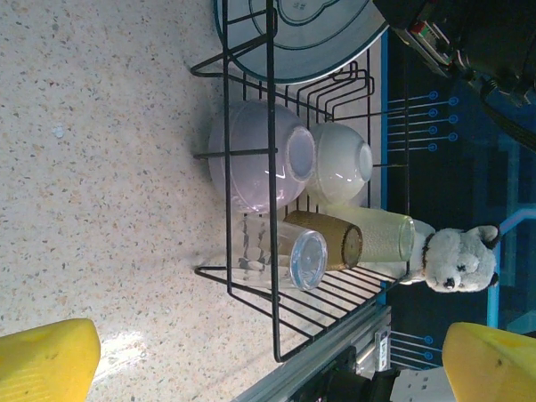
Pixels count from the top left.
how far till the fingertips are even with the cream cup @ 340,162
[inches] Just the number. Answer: 13.4
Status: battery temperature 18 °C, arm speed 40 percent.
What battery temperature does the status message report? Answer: 18 °C.
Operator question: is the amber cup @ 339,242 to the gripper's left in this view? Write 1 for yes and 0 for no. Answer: 0
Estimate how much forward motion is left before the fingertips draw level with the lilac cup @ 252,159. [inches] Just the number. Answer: 8.4
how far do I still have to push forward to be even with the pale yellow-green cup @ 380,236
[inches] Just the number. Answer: 12.3
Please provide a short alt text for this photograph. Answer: A dark wire rack holds bowls and cups on a speckled surface, with a plush toy nearby.
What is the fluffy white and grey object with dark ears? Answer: A plush toy animal.
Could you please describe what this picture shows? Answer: The picture shows, in a sideways view, a dark wire rack with bowls, cups and a round dish-like item on a pale speckled surface, with a plush toy beyond it and yellow gripper fingers at the edge.
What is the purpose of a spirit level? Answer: A spirit level is used to check whether a surface is horizontal or vertical.
